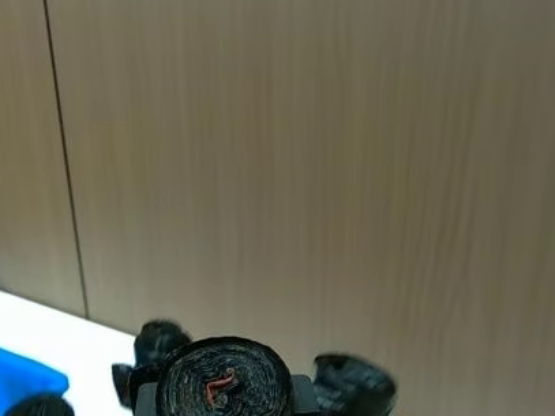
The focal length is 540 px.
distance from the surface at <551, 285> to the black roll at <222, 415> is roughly 34.7 cm
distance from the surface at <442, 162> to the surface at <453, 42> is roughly 8.6 cm
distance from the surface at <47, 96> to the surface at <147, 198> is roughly 17.8 cm
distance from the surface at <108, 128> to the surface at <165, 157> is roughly 8.2 cm
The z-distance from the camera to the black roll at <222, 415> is 13.8 cm.
